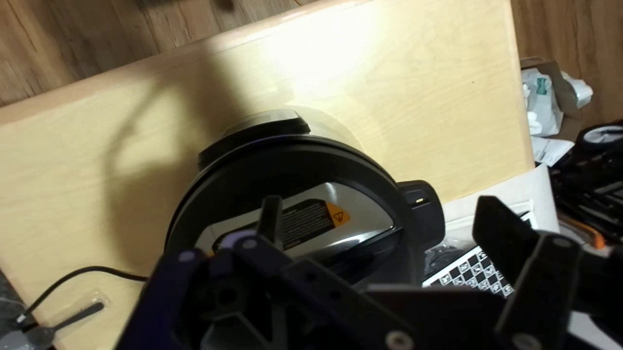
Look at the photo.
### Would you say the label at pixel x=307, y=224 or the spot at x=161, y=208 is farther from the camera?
the spot at x=161, y=208

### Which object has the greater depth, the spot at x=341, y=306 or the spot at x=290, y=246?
the spot at x=290, y=246

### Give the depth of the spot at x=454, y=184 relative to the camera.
0.632 metres

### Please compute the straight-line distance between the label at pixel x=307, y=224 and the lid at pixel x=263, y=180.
0.057 metres

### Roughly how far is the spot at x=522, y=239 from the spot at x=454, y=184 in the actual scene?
0.536 metres

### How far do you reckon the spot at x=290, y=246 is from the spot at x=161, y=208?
0.338 metres

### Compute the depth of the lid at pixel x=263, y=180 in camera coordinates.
0.315 metres

